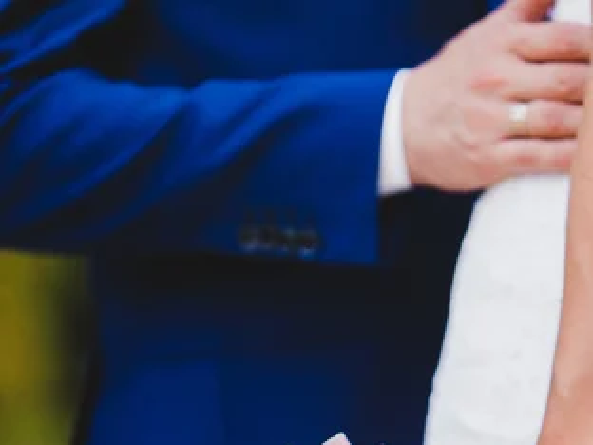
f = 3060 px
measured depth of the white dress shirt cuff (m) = 2.0
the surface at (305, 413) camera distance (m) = 2.1
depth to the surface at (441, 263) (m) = 2.1
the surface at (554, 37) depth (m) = 1.9
